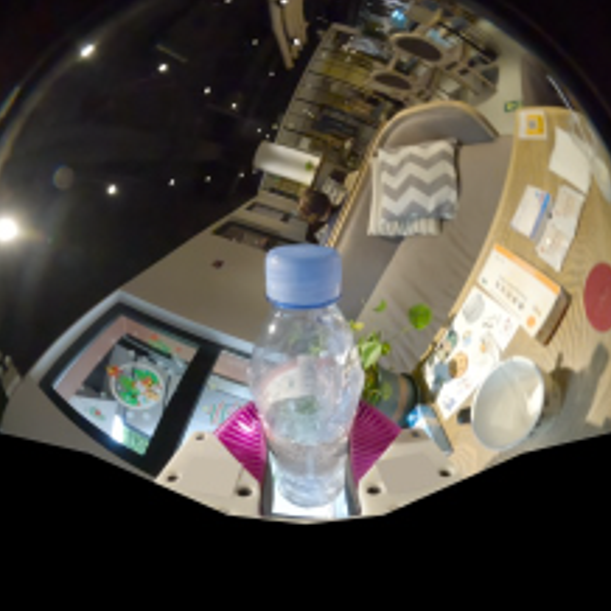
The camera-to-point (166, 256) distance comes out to 2.47 m.
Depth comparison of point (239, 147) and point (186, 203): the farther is point (239, 147).
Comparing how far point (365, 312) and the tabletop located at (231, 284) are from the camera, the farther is the tabletop located at (231, 284).
